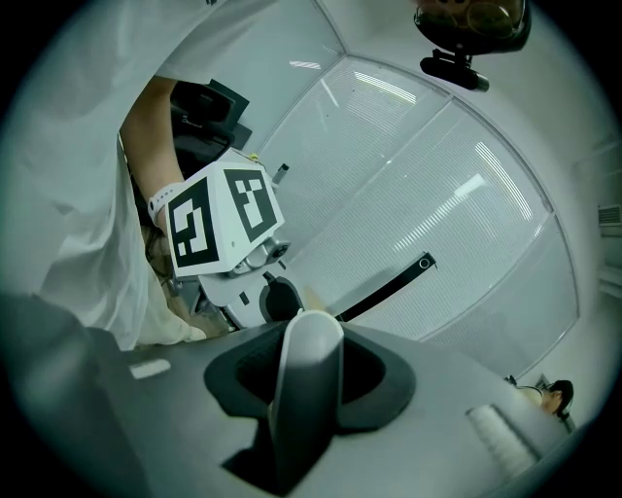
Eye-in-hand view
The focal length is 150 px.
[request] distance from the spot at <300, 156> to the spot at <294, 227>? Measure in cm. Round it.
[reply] 62
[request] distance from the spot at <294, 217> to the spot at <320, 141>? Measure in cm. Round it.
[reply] 67
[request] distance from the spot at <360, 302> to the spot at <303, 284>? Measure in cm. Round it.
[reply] 59
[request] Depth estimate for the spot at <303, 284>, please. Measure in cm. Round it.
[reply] 129
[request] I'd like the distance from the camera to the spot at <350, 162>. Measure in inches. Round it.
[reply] 38
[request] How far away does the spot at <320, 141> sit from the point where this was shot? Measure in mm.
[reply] 1027
